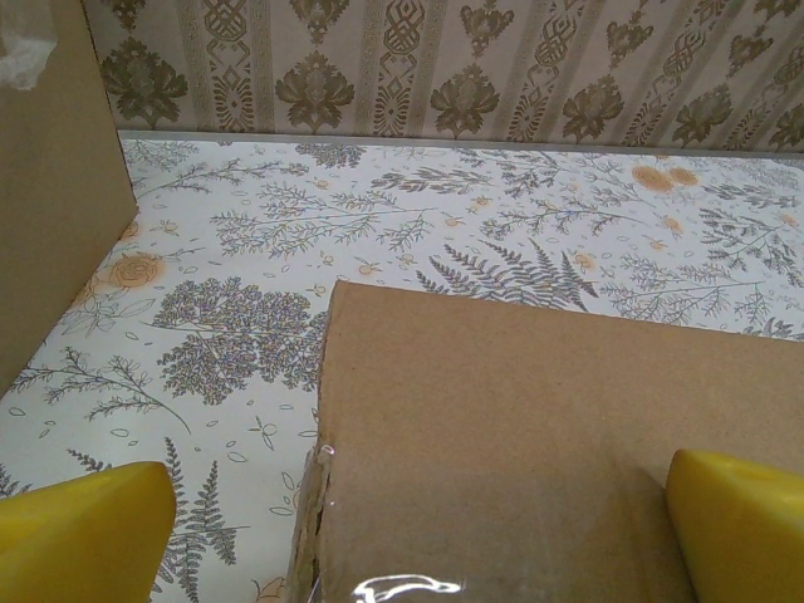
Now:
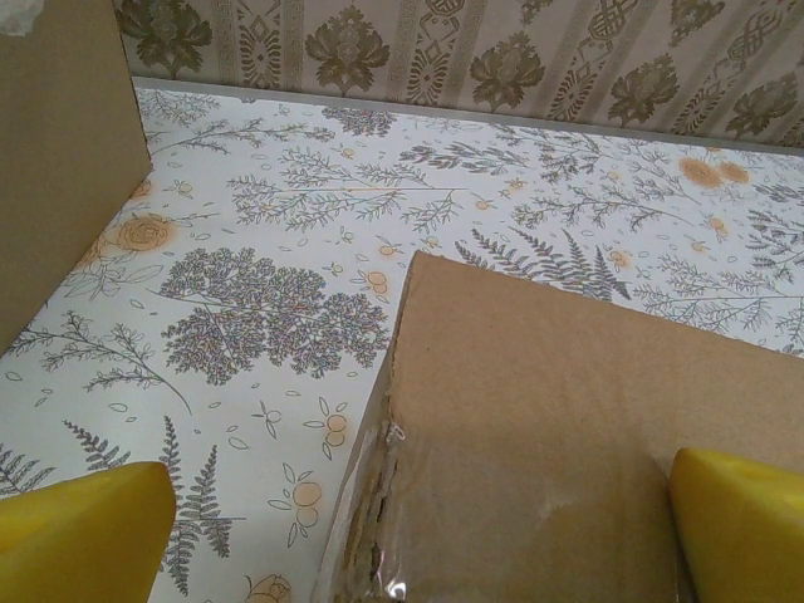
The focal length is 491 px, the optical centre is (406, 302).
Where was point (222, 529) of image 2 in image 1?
[228, 538]
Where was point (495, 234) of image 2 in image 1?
[466, 247]
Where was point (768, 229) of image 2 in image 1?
[719, 224]
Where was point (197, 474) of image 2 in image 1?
[200, 488]
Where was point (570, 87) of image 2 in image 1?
[525, 110]
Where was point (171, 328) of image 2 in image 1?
[166, 356]
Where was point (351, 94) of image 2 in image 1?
[321, 132]
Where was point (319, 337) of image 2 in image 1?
[308, 353]
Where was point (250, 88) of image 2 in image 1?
[226, 132]
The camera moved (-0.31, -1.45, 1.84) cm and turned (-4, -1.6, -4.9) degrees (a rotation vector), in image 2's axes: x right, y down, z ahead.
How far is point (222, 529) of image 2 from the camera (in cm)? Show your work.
Same point in image 1: (228, 538)
Lens distortion: small
With the camera's turn undone = (228, 538) rotated by (4, 1.6, 4.9) degrees = (231, 480)
Shift in y = 480 - 529 = -49 px
Pixels from centre = 480 - 302 = 178 px
Depth = (focal length * move down - pixels from centre * move ahead) / shift = (491 * (-1.45) - 178 * 1.84) / (-49) = (-711.95 - 327.52) / (-49) = -1039.47 / (-49) = 21.2 cm
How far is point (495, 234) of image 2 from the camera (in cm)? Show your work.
Same point in image 1: (466, 247)
Lens distortion: small
With the camera's turn undone = (466, 247) rotated by (4, 1.6, 4.9) degrees = (487, 218)
Shift in y = 218 - 234 = -16 px
Pixels from centre = 218 - 302 = -84 px
Depth = (focal length * move down - pixels from centre * move ahead) / shift = (491 * (-1.45) - (-84) * 1.84) / (-16) = (-711.95 - (-154.56)) / (-16) = -557.39 / (-16) = 34.8 cm
